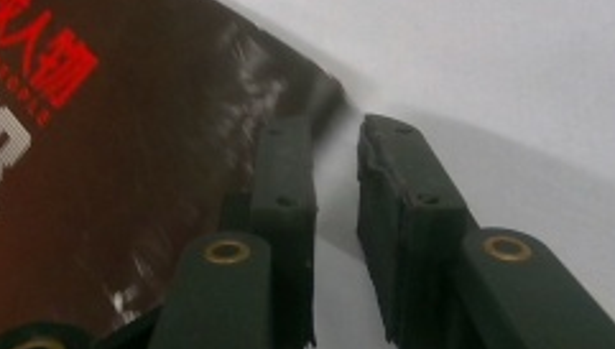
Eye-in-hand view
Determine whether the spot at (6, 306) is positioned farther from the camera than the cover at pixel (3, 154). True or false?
False.
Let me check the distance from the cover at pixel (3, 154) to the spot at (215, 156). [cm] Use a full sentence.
Taking depth into account, the cover at pixel (3, 154) and the spot at (215, 156) are 6.5 centimetres apart.
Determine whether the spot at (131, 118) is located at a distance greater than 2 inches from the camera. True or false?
True.
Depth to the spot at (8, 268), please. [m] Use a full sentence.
From the viewpoint of this photo, the spot at (8, 268) is 0.120 metres away.
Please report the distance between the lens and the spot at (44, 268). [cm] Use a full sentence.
Measured from the camera, the spot at (44, 268) is 11.5 centimetres away.
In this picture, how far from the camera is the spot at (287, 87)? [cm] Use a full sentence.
The spot at (287, 87) is at a depth of 11.0 centimetres.
